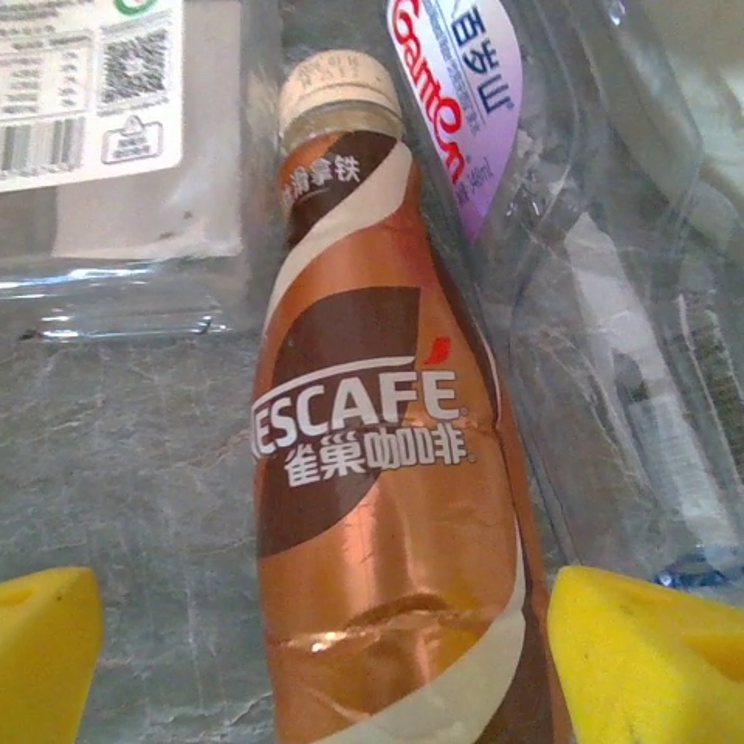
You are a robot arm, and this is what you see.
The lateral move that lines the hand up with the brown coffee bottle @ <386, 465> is 1 centimetre right.
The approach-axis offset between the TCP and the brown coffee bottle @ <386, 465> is 2 centimetres.
